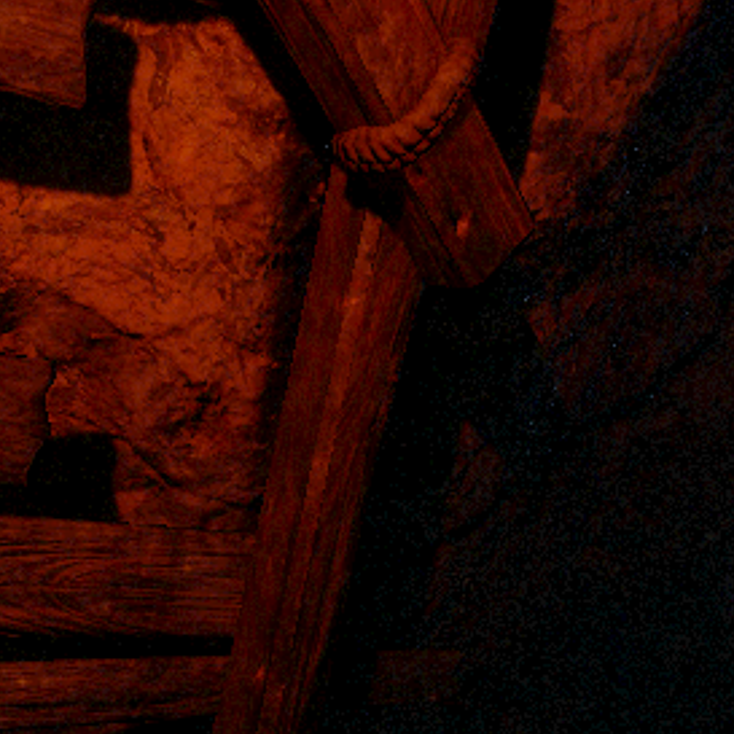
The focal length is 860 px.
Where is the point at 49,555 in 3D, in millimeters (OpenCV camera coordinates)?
(-631, 377, 1641)

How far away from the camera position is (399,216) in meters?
1.60

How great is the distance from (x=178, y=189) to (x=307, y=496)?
0.73m

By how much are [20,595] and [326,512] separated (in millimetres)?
625

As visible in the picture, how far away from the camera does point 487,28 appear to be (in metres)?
1.70

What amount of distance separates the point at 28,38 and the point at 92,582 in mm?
1023

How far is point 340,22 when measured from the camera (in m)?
1.37

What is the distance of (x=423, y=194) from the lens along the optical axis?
1.50 m

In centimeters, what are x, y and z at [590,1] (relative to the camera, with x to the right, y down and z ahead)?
(54, -89, 224)

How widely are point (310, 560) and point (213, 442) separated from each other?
53 centimetres

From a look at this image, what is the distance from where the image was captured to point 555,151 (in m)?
2.32

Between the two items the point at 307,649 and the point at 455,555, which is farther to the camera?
the point at 455,555

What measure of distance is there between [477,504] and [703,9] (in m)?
1.43

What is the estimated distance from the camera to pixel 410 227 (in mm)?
1596

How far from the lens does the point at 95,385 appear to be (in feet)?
6.51

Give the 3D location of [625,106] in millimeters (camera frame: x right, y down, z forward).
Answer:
(649, -653, 2306)

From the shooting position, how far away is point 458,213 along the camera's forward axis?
153 cm

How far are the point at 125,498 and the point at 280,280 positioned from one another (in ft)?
2.16

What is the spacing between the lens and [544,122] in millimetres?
2298
